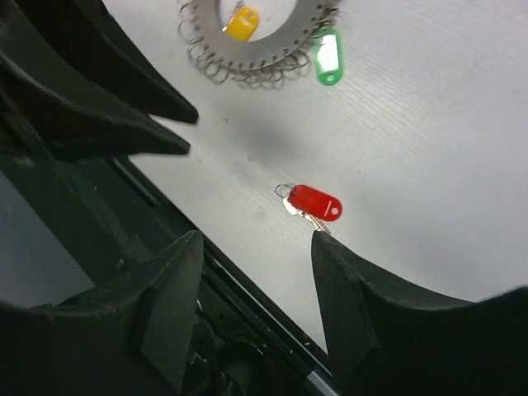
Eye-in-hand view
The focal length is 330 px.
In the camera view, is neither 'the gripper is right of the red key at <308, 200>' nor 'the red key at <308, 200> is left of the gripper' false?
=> no
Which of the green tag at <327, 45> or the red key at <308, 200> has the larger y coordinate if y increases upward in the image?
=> the green tag
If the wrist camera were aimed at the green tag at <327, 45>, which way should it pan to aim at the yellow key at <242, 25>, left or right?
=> left
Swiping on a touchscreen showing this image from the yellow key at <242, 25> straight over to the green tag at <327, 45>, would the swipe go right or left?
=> right
